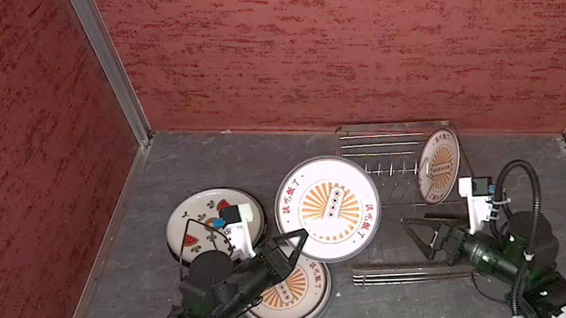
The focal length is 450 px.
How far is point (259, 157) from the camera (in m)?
1.20
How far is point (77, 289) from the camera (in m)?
0.98
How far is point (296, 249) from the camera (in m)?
0.74
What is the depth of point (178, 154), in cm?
120.0
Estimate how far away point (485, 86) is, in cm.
116.2
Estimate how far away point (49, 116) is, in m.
0.88
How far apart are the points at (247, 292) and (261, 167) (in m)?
0.55
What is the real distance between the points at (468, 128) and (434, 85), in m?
0.21
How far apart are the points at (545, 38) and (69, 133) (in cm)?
108.4
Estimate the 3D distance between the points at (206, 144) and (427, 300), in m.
0.71
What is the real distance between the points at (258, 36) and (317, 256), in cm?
56.0
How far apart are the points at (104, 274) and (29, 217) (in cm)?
22.8
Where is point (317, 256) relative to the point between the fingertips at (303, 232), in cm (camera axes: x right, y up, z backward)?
2.4, -3.8, 1.8
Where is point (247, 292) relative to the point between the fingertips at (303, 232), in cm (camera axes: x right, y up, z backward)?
-7.6, -7.7, 10.1
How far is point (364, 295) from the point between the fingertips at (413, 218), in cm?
25.1
